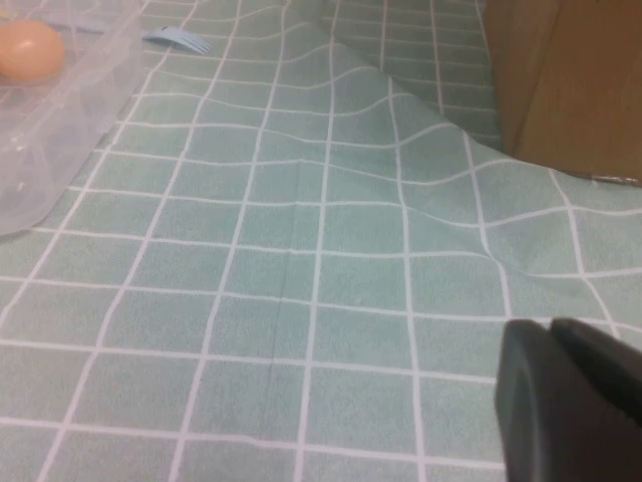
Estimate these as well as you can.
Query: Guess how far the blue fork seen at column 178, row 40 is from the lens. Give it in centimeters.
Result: 49.8
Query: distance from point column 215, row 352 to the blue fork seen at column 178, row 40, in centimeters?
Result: 32.2
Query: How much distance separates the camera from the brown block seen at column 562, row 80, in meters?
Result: 0.340
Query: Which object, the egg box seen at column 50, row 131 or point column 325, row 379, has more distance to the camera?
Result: egg box seen at column 50, row 131
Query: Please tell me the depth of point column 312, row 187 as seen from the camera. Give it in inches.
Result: 14.4
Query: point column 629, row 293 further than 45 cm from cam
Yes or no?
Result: no
